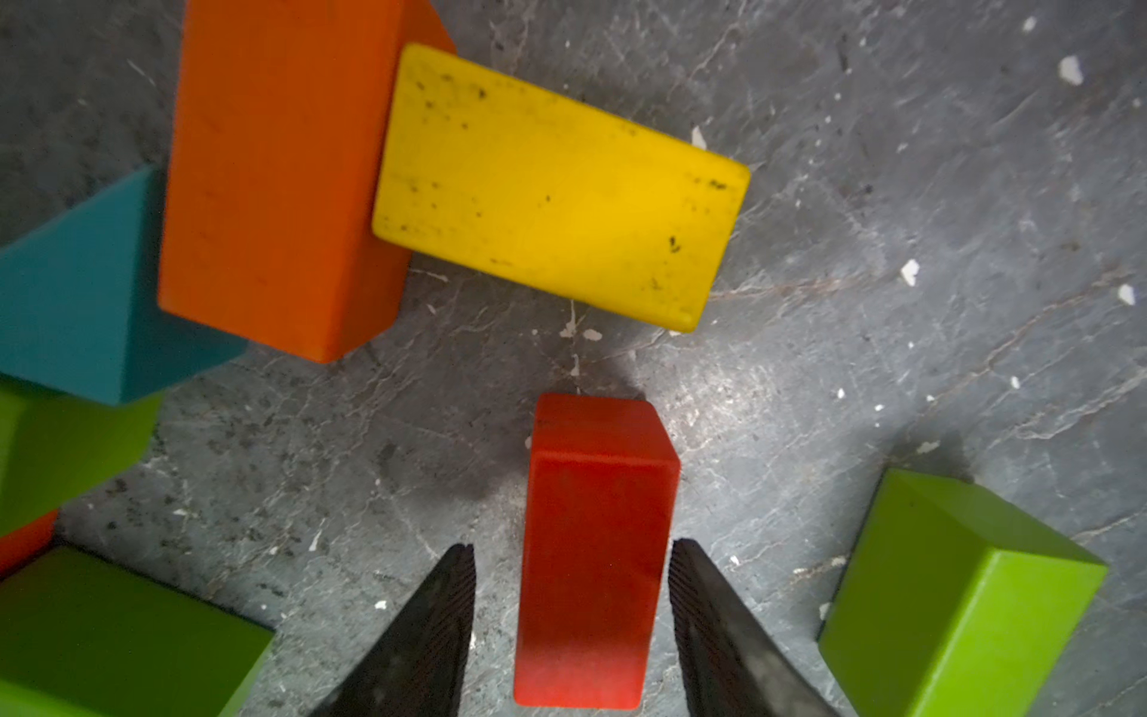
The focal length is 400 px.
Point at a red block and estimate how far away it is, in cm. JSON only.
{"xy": [603, 456], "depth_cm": 7.6}
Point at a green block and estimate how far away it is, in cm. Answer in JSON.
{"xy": [969, 588], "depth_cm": 8.9}
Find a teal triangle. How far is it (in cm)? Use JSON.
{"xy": [113, 347], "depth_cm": 6.7}
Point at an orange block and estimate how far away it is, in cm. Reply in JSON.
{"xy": [276, 270], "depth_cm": 6.5}
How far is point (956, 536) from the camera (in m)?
0.092
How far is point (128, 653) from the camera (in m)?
0.098
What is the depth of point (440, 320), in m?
0.098
